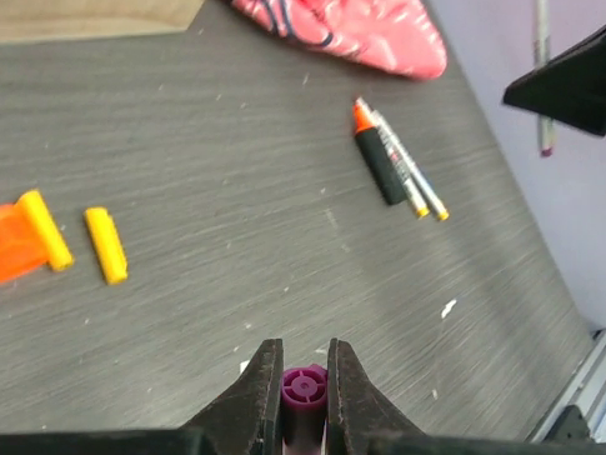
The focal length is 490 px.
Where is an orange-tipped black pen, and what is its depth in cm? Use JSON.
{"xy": [372, 148], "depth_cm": 44.5}
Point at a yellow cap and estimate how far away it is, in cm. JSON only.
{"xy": [105, 239], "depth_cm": 26.5}
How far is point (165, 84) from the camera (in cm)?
33.5
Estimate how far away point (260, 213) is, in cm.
35.4
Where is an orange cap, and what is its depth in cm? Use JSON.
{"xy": [0, 235], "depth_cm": 23.0}
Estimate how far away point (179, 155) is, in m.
0.32
